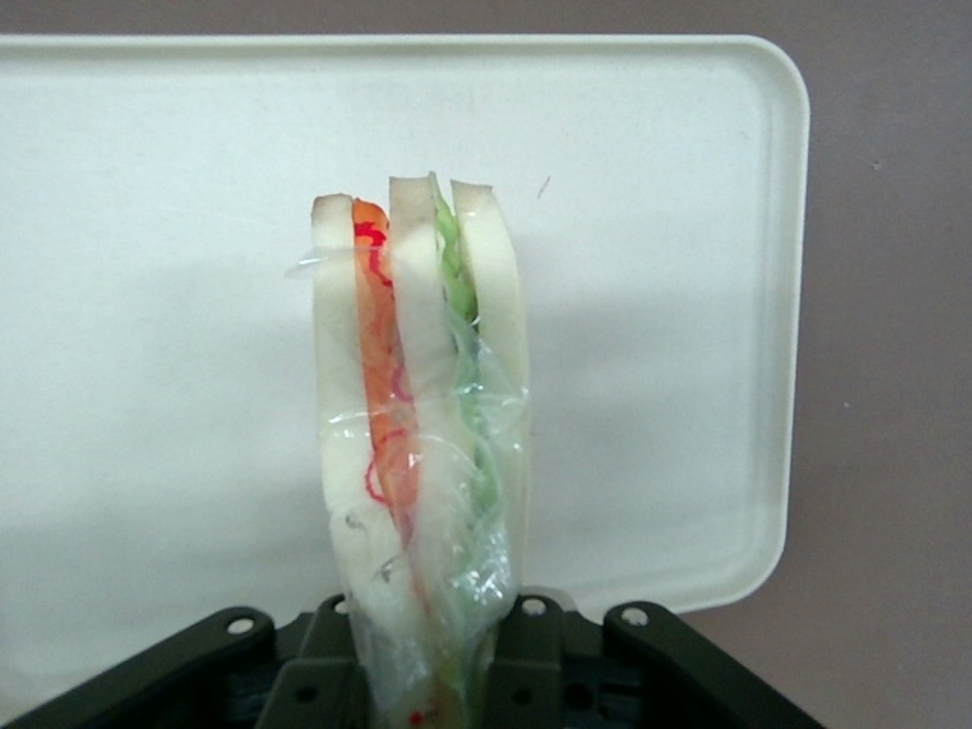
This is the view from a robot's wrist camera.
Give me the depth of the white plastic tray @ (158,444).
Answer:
9.1 inches
